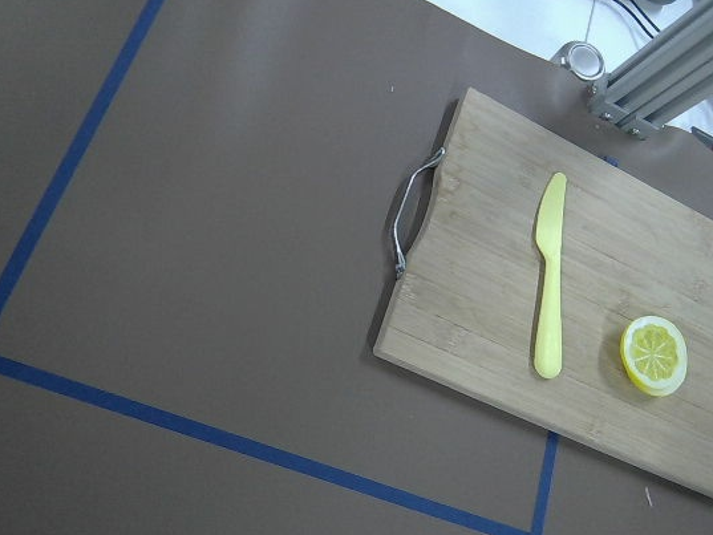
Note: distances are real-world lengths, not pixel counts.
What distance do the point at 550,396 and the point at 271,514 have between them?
0.222 m

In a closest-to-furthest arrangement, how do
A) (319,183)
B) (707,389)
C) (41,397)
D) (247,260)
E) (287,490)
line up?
(41,397), (287,490), (247,260), (319,183), (707,389)

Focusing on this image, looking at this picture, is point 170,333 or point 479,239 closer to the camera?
point 170,333

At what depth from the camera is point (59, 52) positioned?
43.6 cm

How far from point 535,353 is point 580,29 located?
0.460 m

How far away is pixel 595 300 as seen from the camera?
1.637ft

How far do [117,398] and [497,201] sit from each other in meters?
0.314

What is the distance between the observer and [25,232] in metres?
0.400

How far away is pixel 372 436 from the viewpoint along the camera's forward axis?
0.431 m

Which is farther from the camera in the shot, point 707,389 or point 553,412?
point 707,389

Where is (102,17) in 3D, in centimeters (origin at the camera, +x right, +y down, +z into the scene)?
(-18.1, -17.8, 45.2)

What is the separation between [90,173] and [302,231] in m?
0.147

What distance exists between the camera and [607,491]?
475 millimetres

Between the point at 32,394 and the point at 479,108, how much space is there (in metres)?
0.389

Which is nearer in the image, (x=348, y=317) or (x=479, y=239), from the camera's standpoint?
(x=348, y=317)

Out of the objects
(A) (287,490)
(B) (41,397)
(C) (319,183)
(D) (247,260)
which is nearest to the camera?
(B) (41,397)

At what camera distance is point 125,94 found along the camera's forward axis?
0.442 m

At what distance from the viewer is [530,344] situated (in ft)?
1.541

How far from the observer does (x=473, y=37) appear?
549 millimetres

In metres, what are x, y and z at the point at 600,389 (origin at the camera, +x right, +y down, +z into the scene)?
(0.193, 0.096, 0.479)

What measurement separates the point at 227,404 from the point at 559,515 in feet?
0.861

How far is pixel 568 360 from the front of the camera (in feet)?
1.565

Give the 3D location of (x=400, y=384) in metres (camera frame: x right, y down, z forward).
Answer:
(0.032, 0.085, 0.447)
